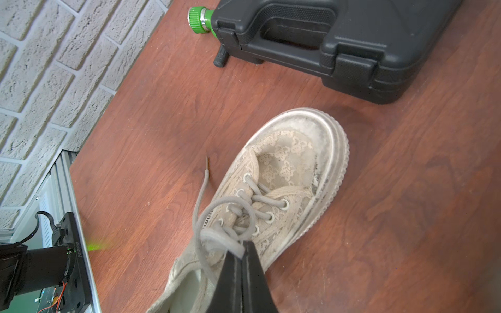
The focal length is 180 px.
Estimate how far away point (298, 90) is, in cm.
21.1
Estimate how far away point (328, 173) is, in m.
0.14
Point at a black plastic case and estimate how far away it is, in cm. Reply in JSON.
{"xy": [362, 43], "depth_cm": 13.1}
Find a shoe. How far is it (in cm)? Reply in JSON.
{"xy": [279, 187], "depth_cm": 15.9}
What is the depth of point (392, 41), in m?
0.12
